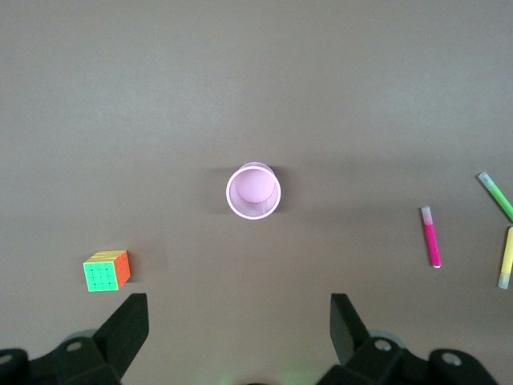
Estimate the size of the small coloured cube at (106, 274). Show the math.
Actual span ~ 7.9 cm
Opposite edges: (104, 251), (109, 290)
Span in the image = sqrt((109 - 104)**2 + (290 - 251)**2) = 39 px
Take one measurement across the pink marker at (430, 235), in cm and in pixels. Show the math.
Actual span ~ 13.0 cm
Opposite edges: (425, 206), (437, 267)
Span in the image = sqrt((437 - 425)**2 + (267 - 206)**2) = 62 px
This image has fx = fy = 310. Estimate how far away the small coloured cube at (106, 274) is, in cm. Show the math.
Depth = focal length * actual span / span in the image = 310 * 7.9 / 39 = 62.8 cm
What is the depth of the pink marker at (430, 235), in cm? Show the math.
Depth = focal length * actual span / span in the image = 310 * 13.0 / 62 = 65.0 cm
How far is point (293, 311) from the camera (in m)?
0.660
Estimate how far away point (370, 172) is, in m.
0.602
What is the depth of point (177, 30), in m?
0.558
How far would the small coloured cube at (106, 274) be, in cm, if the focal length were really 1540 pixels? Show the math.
Depth = focal length * actual span / span in the image = 1540 * 7.9 / 39 = 311.9 cm
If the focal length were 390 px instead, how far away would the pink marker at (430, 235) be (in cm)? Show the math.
Depth = focal length * actual span / span in the image = 390 * 13.0 / 62 = 81.8 cm
